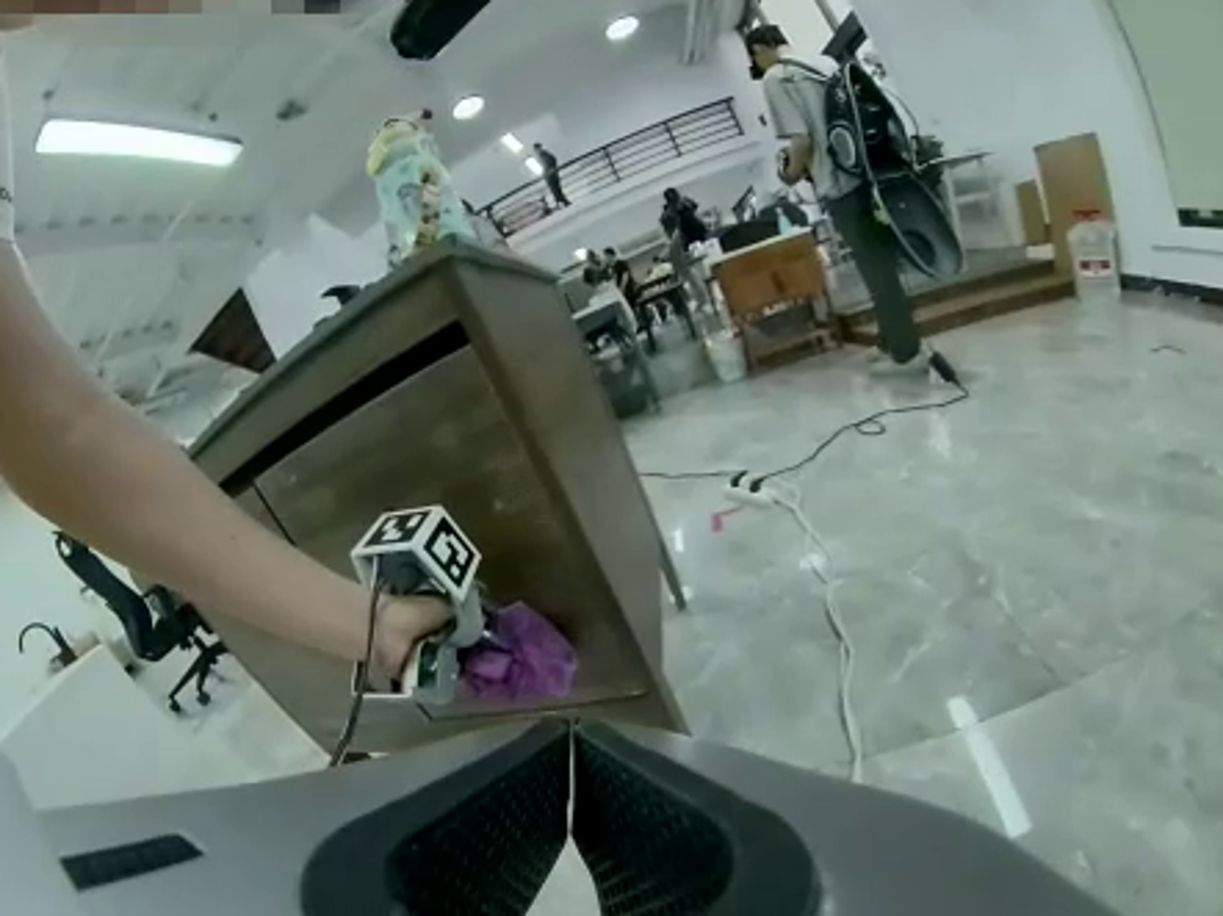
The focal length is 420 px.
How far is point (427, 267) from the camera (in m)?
0.316
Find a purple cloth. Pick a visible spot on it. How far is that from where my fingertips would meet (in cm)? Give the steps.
Where the fingertips would meet: pixel (544, 712), depth ≈ 10.7 cm
Purple cloth: pixel (527, 657), depth ≈ 45.0 cm
Ahead = object depth - fingertip depth = 45.0 - 10.7 = 34.3 cm
Right of the fingertips ≈ -4.1 cm
Down from the fingertips ≈ 10.5 cm
Straight-line distance = √(ahead² + right² + down²) = √(34.3² + (-4.1)² + 10.5²) = 36.1 cm
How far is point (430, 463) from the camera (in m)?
0.408
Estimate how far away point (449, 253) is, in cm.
30.9
